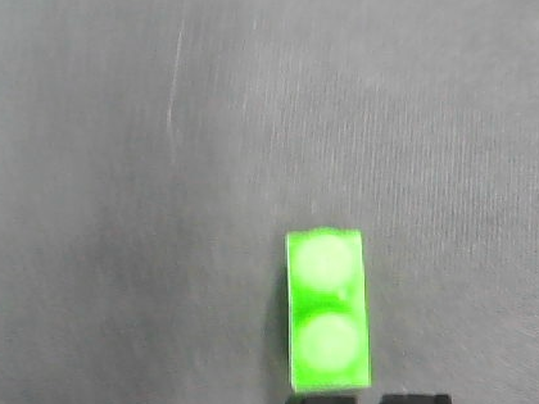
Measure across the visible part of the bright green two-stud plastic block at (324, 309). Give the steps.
Physical size ≈ 3.2 cm
Edges: (289, 311), (367, 307)
Apparent size = √((367 - 289)² + (311 - 307)²) = 78 px
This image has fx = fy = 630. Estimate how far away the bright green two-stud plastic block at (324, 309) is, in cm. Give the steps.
Depth = focal length × physical size / apparent size = 630 × 3.2 / 78 = 25.8 cm
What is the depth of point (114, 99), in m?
0.30
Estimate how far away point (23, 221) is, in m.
0.28
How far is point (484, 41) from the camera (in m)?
0.33
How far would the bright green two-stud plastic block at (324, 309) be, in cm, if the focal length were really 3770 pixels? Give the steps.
Depth = focal length × physical size / apparent size = 3770 × 3.2 / 78 = 154.7 cm
